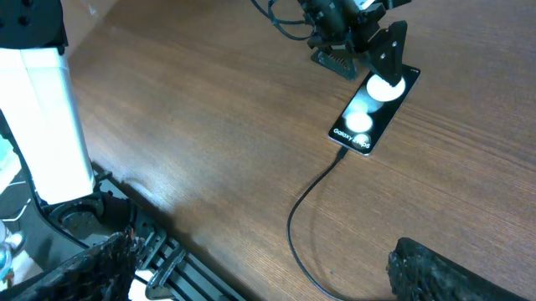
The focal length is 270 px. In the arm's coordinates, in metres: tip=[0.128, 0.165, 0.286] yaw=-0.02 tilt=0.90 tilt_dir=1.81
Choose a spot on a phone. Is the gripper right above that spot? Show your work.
Phone: at (369, 112)
Where the gripper would land: (337, 267)
Error right in the picture: about 0.073 m
Error up in the picture: about 0.220 m
Picture right, in the arm's axes = (cos(yaw), sin(yaw)) = (cos(-0.02), sin(-0.02)) = (1.000, -0.020)
Picture up, in the arm's axes = (-sin(yaw), cos(yaw)) = (0.020, 1.000)
Move = error right * picture right + error up * picture up = 0.073 * (1.000, -0.020) + 0.220 * (0.020, 1.000) = (0.077, 0.219) m
Goal = tip + move = (0.128, 0.165) + (0.077, 0.219) = (0.205, 0.384) m
Length of the move = sqrt(0.077^2 + 0.219^2) = 0.232 m
Lined up (within 0.02 m)? 0.232 >= 0.02, so no
